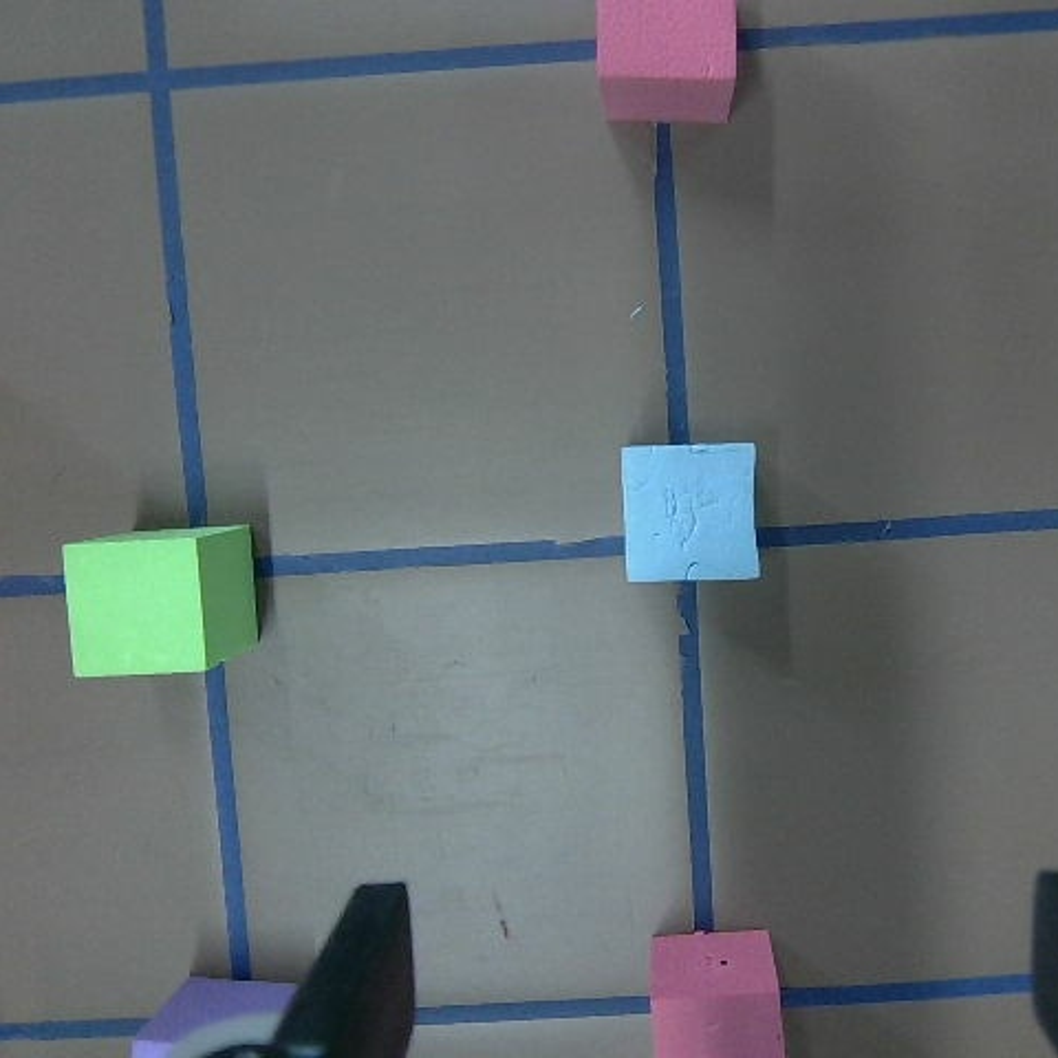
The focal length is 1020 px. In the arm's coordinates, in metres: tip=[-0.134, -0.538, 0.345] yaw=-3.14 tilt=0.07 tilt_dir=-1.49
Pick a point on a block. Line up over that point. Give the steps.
Block: at (157, 600)
Where the gripper would land: (672, 621)
Error right in the picture ≈ -0.228 m
Error up in the picture ≈ 0.021 m
Picture right, in the arm's axes = (cos(yaw), sin(yaw)) = (cos(-3.14), sin(-3.14)) = (-1.000, -0.002)
Picture up, in the arm's axes = (-sin(yaw), cos(yaw)) = (0.002, -1.000)
Move = error right × picture right + error up × picture up = -0.228 × (-1.000, -0.002) + 0.021 × (0.002, -1.000) = (0.228, -0.021) m
Target = tip + move = (-0.134, -0.538) + (0.228, -0.021) = (0.094, -0.559) m
Distance to move = √(0.228² + (-0.021)²) = 0.229 m
Lined up before the move (within 0.02 m)? 0.229 ≥ 0.02, so no
